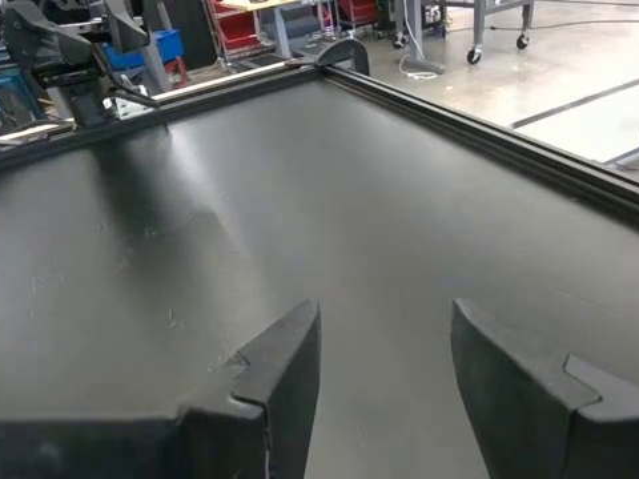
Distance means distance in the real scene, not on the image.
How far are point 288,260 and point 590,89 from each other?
8.702ft

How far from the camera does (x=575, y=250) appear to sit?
10.94 inches

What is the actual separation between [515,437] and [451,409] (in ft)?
0.48

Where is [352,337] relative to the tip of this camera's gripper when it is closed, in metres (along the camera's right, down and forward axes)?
(0.002, 0.039, 0.148)

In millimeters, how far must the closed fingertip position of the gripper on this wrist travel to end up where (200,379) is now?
180

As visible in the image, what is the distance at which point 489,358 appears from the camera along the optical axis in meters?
0.08

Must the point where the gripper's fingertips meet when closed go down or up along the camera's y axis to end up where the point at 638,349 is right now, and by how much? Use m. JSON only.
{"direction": "down", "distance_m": 0.038}

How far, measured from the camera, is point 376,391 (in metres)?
0.22

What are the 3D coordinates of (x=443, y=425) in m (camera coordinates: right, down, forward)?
(0.059, 0.087, 0.198)

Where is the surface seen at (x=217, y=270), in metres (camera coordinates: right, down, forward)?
(-0.078, 0.024, 0.339)

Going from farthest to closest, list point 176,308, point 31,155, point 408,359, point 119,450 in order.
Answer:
point 31,155 → point 176,308 → point 408,359 → point 119,450

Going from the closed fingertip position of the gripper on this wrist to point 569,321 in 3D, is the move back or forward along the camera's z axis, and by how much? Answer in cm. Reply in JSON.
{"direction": "forward", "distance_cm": 12.4}

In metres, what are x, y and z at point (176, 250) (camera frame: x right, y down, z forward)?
(-0.121, 0.010, 0.375)

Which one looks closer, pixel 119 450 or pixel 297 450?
pixel 119 450

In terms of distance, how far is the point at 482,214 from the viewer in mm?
334

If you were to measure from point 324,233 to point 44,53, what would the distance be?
35.8 cm

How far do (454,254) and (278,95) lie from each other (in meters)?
0.51

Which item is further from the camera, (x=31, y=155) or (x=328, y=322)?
(x=31, y=155)

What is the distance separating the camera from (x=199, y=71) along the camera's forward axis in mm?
3442

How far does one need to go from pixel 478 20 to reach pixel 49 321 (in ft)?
11.23

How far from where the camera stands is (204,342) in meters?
0.28

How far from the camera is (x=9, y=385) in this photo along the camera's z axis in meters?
0.28

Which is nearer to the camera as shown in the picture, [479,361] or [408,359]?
[479,361]

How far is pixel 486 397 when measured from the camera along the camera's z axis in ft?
0.27

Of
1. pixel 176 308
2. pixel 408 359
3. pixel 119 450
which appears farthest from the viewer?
pixel 176 308

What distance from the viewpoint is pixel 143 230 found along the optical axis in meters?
0.41

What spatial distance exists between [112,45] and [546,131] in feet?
6.69
